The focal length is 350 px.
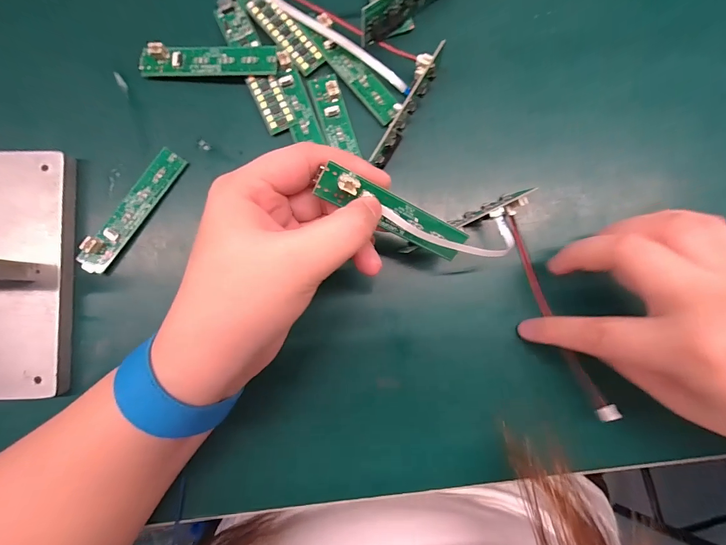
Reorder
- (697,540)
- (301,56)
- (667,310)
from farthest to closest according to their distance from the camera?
(697,540) > (301,56) > (667,310)

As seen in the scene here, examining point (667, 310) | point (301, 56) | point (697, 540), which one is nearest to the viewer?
point (667, 310)

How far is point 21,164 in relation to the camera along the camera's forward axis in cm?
19.5

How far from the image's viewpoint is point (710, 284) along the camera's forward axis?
143 millimetres

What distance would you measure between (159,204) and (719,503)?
3.713 feet

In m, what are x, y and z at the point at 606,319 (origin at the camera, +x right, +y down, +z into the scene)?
(0.118, 0.023, 0.167)

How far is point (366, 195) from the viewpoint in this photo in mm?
162

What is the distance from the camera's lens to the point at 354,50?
0.677 ft

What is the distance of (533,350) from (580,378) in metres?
0.027

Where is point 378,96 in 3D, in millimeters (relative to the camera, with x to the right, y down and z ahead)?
(10, -110, 215)

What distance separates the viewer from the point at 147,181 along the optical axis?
0.208 metres

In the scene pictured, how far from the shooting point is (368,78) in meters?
0.215

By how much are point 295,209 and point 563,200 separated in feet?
0.544

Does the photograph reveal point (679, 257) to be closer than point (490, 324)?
Yes

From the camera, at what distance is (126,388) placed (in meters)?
0.136

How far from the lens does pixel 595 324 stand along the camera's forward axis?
6.66 inches

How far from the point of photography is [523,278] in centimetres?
21.4

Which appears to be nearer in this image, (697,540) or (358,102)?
(358,102)

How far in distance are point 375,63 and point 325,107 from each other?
1.56 inches

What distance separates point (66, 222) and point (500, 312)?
0.865ft

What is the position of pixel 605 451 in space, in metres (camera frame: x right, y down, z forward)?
(0.128, 0.094, 0.182)

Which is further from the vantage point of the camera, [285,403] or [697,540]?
[697,540]

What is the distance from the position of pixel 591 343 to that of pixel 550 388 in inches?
1.76
